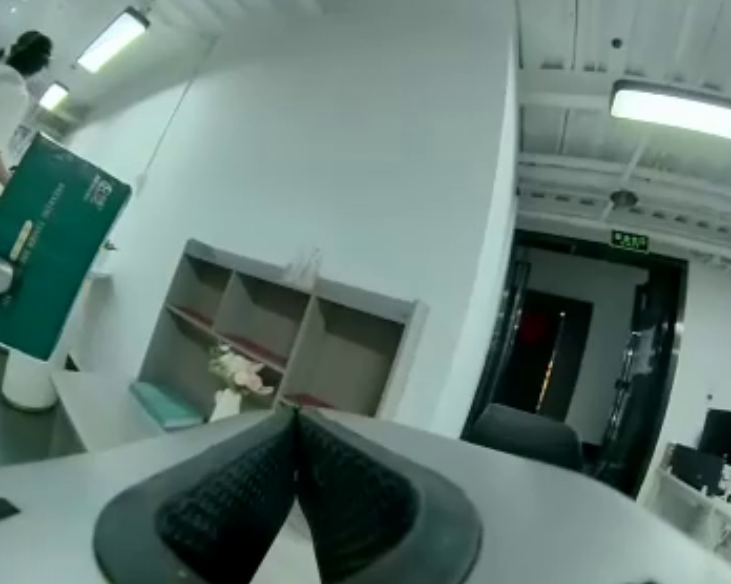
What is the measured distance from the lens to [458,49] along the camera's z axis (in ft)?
3.141

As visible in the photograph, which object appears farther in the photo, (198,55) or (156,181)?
(198,55)

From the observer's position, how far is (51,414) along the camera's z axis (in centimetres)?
107.2

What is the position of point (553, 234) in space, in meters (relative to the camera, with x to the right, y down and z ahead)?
(1.959, -0.553, 3.124)

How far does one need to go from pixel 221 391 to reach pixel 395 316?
26.90 inches

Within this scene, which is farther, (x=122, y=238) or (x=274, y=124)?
(x=122, y=238)

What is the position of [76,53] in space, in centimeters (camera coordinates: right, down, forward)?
(-291.4, -247.9, 188.2)

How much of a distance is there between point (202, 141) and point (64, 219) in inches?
63.79

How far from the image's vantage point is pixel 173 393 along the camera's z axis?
3.380 feet

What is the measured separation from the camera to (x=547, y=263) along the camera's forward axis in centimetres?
392.5

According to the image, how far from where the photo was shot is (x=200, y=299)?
1.136 m

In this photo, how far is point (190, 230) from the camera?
1.296m

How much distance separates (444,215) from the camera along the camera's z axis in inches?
34.30

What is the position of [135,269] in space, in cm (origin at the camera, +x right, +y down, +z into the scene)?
(-122.7, -9.7, 142.0)

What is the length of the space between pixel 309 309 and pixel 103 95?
175.25 inches

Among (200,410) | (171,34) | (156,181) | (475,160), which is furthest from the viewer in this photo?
(171,34)

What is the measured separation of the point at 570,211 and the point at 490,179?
2.480m

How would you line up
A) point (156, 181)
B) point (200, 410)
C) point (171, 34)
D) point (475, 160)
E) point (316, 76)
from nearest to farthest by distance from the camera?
point (475, 160), point (200, 410), point (316, 76), point (156, 181), point (171, 34)

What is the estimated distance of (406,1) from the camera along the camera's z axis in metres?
1.107

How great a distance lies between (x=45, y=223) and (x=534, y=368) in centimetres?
499.4

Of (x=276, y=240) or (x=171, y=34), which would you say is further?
(x=171, y=34)

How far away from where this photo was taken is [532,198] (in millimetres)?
2898

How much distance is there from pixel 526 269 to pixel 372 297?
3.564 metres
